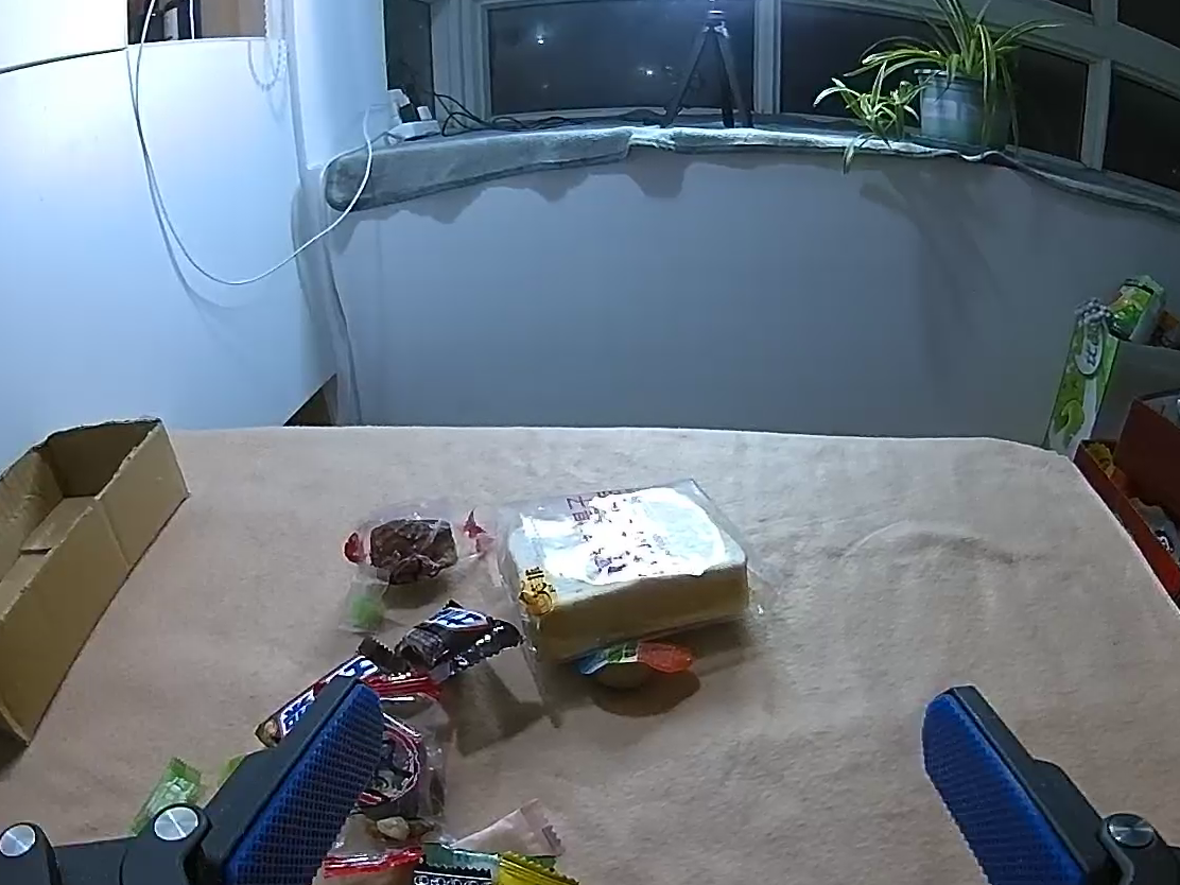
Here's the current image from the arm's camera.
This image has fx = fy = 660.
With the camera as the reference point, is the wrapped bread loaf farther or closer than the potted plant?
Answer:
closer
I need the wrapped bread loaf at the potted plant. Do I move it left or right in the picture?
Answer:
right
Is the wrapped bread loaf under 0.063 m wide?
Answer:
no
is the wrapped bread loaf down or up from the potted plant in the frame
Answer:
down
